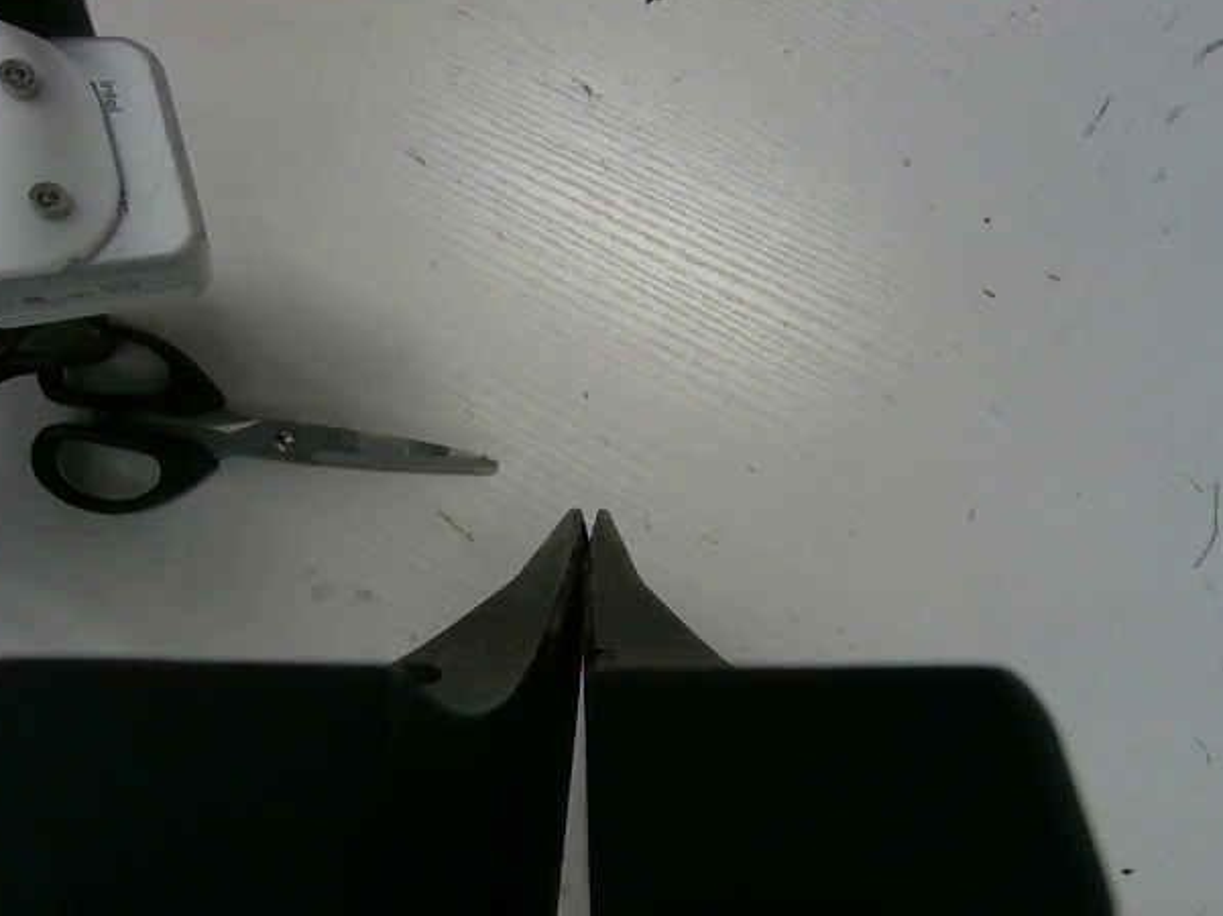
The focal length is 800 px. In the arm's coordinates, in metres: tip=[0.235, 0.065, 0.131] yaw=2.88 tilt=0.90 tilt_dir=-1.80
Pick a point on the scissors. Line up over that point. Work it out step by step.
Scissors: at (176, 426)
Spot straight below the gripper: (614, 492)
Error right in the image: about -0.150 m
Error up in the image: about 0.021 m
Image right, in the arm's axes = (cos(yaw), sin(yaw)) = (cos(2.88), sin(2.88)) = (-0.966, 0.259)
Image up, in the arm's axes = (-sin(yaw), cos(yaw)) = (-0.259, -0.966)
Move = error right * image right + error up * image up = -0.150 * (-0.966, 0.259) + 0.021 * (-0.259, -0.966) = (0.139, -0.059) m
Target = tip + move = (0.235, 0.065) + (0.139, -0.059) = (0.374, 0.006) m
Distance to move = sqrt(0.139^2 + (-0.059)^2) = 0.151 m
Already lined up (within 0.02 m)? 0.151 >= 0.02, so no
